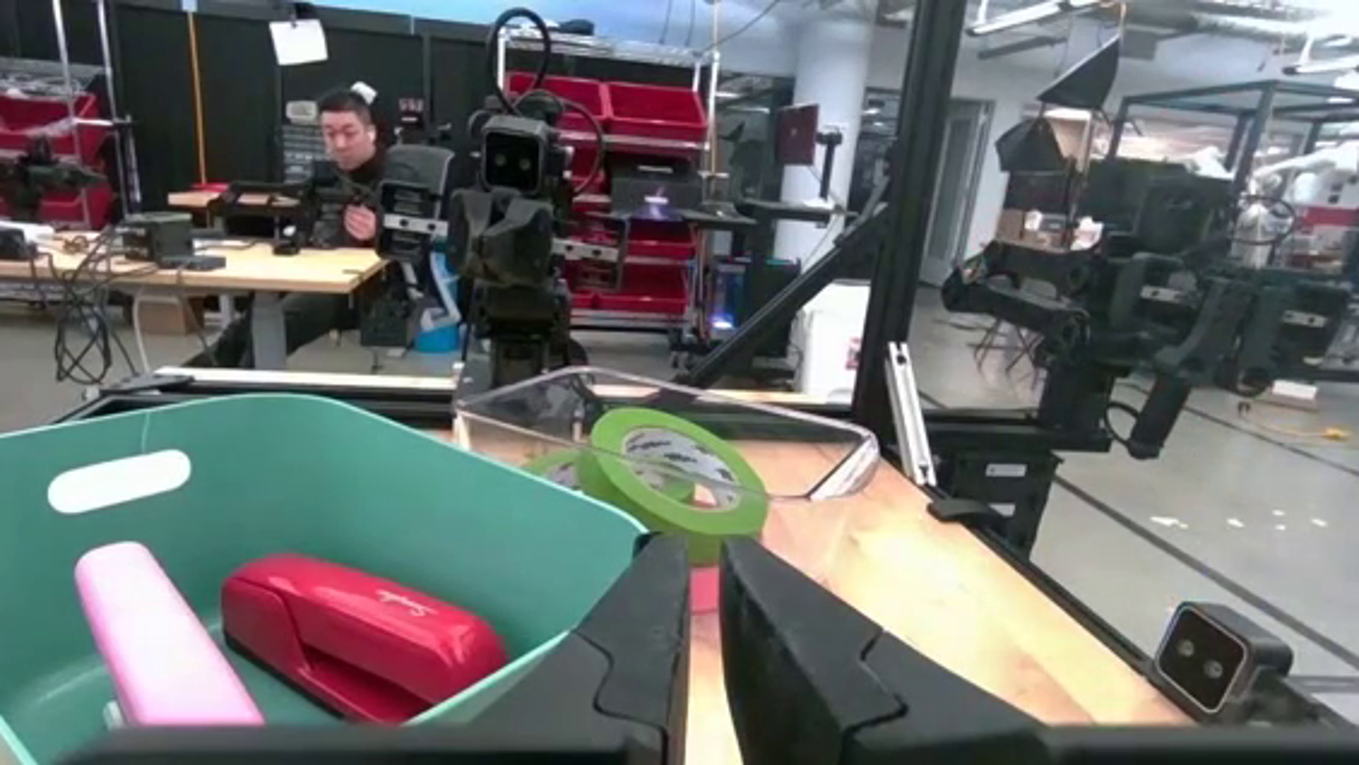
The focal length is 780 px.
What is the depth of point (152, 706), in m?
0.255
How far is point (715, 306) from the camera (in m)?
4.620
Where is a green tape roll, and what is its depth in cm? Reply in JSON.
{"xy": [648, 434], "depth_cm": 51.5}
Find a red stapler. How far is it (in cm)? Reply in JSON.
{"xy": [376, 648], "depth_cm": 32.8}
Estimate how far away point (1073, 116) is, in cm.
462.6
